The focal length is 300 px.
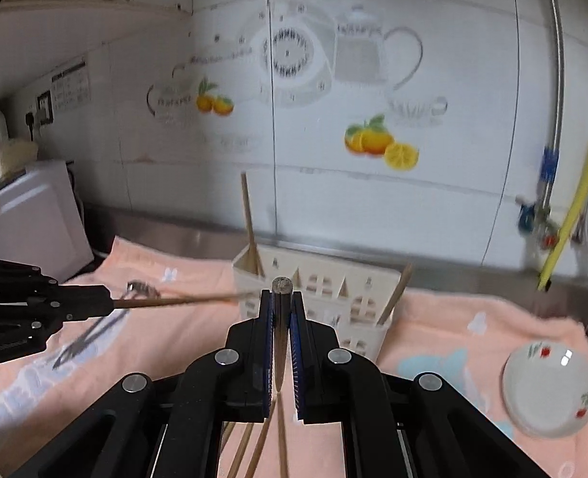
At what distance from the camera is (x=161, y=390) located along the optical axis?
66mm

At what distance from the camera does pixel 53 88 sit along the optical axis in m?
0.464

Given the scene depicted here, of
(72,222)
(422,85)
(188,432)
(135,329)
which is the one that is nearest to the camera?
(188,432)

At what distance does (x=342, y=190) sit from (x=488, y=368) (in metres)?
0.352

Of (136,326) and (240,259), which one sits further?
(136,326)

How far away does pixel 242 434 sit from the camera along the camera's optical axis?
0.289 m

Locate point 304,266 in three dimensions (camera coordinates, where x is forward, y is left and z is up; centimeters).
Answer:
(37.5, -1.3, -3.4)

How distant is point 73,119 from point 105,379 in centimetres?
54.9

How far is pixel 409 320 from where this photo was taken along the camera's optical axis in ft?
1.411

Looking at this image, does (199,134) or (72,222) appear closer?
(199,134)

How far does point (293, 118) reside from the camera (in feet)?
1.225

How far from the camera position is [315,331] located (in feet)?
0.312

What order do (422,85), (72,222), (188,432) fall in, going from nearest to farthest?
(188,432) < (422,85) < (72,222)

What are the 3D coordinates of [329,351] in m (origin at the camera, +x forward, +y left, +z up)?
(0.085, -0.011, -0.034)

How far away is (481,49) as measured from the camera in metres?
0.251

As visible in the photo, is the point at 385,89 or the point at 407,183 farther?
the point at 407,183

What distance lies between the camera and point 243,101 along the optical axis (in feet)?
1.247

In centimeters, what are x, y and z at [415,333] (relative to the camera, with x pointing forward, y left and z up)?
(42.2, -19.1, -14.8)

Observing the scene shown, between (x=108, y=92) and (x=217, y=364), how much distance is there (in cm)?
57.9

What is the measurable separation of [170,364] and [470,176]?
485mm

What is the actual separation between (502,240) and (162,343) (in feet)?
1.743

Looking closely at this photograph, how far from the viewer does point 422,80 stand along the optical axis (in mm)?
298

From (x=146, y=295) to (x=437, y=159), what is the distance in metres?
0.503
